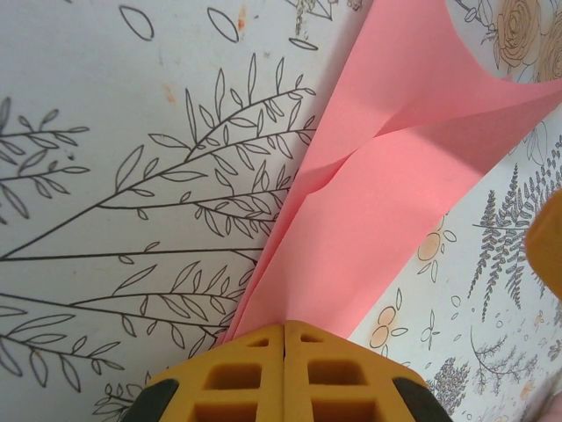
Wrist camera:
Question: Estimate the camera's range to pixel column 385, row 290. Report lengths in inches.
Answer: Its depth is about 5in.

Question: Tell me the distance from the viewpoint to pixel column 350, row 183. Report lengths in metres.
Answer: Around 0.09m.

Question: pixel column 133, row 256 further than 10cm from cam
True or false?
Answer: false

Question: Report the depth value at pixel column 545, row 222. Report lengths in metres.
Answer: Roughly 0.07m.

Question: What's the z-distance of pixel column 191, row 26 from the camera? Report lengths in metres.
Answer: I'd estimate 0.06m.

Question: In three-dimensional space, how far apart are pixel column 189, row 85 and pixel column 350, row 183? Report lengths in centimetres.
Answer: ~5cm

